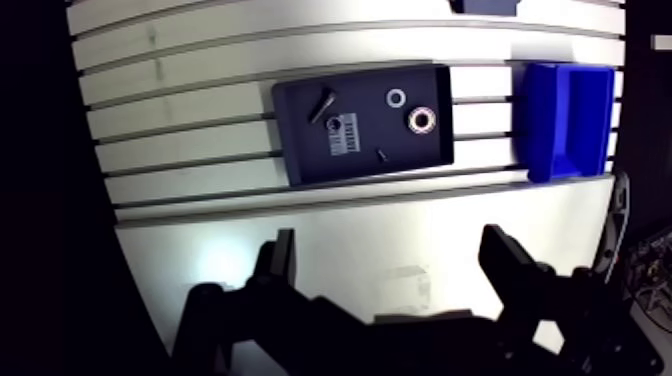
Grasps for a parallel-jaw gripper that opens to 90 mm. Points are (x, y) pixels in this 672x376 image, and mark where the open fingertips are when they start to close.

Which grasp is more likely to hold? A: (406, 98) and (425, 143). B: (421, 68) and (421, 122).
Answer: A

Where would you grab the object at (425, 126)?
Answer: [[402, 95], [434, 143]]

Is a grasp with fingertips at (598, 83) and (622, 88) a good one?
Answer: No

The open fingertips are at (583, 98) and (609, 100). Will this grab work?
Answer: Yes

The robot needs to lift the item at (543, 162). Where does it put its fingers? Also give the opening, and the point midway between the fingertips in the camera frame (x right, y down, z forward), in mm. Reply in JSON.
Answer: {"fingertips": [[576, 53], [576, 76]], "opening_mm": 31, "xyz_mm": [329, -164, 396]}

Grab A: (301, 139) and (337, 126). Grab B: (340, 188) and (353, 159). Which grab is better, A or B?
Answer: B

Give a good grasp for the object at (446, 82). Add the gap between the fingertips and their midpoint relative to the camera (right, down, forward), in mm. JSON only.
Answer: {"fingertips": [[358, 61], [361, 83]], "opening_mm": 27, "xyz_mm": [45, -141, 437]}

